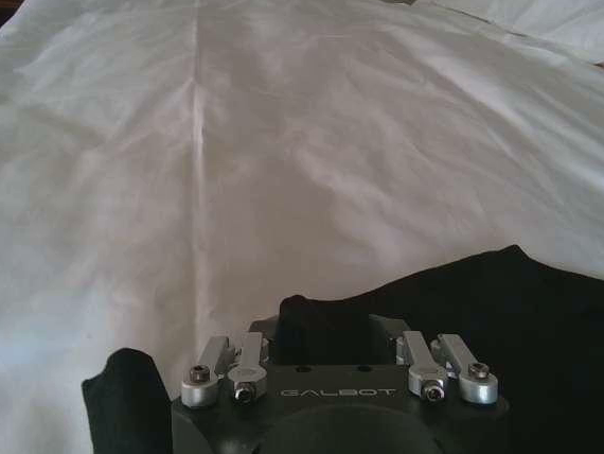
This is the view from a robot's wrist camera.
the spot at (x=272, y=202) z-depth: 0.32 meters
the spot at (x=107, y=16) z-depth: 0.69 meters
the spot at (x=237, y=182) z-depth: 0.33 meters
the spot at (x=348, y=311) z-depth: 0.24 meters
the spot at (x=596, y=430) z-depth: 0.20 meters
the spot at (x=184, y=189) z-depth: 0.31 meters
